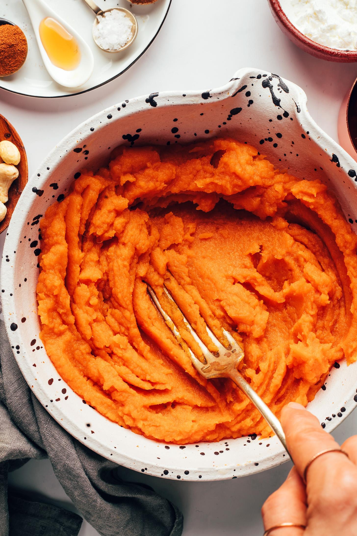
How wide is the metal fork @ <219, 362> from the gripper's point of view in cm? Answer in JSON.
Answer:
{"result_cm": 3.0}
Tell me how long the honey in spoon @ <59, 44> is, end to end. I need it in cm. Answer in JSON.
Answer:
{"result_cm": 4.0}
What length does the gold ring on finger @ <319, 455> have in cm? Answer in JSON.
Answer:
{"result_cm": 2.0}
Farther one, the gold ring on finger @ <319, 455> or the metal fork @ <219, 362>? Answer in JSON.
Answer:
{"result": "metal fork"}
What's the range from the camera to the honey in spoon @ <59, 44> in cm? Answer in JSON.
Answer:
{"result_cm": 43.9}
